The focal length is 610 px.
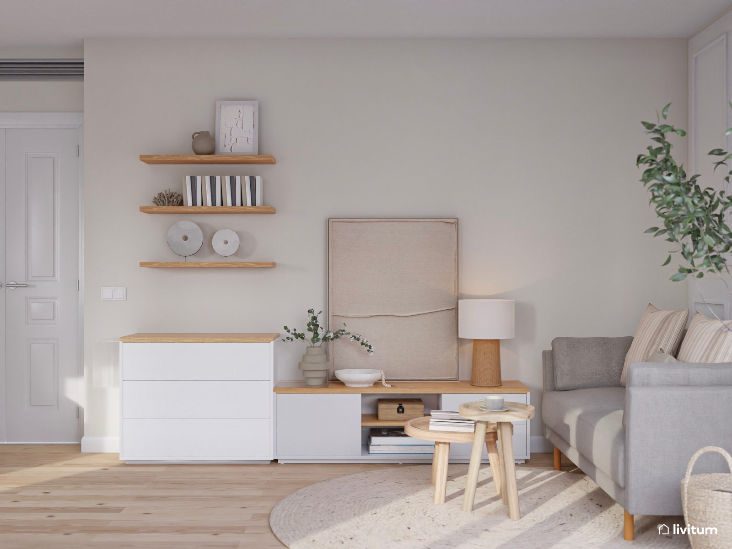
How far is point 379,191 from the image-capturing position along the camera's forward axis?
4055 mm

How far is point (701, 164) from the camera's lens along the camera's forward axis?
3838 mm

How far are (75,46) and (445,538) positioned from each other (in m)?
3.90

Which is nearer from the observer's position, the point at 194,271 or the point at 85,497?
the point at 85,497

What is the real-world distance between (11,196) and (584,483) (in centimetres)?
415

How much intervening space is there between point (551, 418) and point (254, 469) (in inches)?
69.1

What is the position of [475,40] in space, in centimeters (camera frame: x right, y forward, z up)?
(73, 406, 156)

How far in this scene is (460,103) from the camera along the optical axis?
13.3 ft

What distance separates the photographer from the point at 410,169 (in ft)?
13.3

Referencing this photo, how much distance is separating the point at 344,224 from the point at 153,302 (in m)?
1.37

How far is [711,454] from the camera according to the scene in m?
2.37

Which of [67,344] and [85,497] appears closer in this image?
[85,497]

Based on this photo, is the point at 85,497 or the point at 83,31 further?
the point at 83,31

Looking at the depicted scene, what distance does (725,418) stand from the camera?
236cm

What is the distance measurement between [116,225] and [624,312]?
343 cm

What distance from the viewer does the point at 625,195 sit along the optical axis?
4.05 metres

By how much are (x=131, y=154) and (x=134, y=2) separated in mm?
977

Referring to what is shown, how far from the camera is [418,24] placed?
382cm

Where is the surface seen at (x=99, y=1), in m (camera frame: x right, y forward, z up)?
(-1.52, 3.47, 1.56)

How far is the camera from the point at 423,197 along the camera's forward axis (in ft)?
13.3

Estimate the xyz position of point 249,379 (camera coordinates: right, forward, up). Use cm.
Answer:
(-70, 366, -63)
